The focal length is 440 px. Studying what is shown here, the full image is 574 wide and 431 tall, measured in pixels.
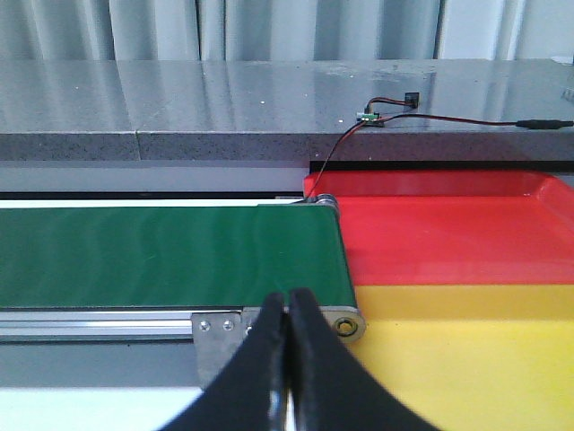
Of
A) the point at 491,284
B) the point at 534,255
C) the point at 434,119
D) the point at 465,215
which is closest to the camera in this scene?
the point at 491,284

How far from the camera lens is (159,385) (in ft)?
1.054

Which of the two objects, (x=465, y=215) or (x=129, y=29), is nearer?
(x=465, y=215)

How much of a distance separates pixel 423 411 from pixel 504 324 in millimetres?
122

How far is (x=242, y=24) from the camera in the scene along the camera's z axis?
1.121m

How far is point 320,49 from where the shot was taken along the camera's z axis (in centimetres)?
116.5

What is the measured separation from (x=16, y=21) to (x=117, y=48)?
0.256m

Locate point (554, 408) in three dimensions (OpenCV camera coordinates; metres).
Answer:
(0.181, 0.135, 0.297)

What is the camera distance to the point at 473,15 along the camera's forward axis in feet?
3.543

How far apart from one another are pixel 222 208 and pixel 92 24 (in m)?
0.928

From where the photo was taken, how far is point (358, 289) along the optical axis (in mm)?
376

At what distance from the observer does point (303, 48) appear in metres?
1.154

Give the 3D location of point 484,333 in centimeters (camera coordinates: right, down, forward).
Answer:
(16.2, 10.4, 36.0)

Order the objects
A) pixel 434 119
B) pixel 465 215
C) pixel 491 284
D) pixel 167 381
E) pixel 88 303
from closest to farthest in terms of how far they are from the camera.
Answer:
pixel 88 303 < pixel 167 381 < pixel 491 284 < pixel 465 215 < pixel 434 119

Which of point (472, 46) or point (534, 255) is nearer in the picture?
point (534, 255)

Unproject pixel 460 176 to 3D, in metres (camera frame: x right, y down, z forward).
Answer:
(0.229, -0.037, 0.577)

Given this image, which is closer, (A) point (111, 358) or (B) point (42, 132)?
(A) point (111, 358)

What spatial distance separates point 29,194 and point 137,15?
0.695 meters

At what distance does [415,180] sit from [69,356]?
1.440ft

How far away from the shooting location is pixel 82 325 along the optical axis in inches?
11.47

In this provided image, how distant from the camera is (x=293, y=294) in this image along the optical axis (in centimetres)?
10.7

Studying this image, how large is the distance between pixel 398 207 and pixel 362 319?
300mm

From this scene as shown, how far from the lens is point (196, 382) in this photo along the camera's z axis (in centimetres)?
31.9
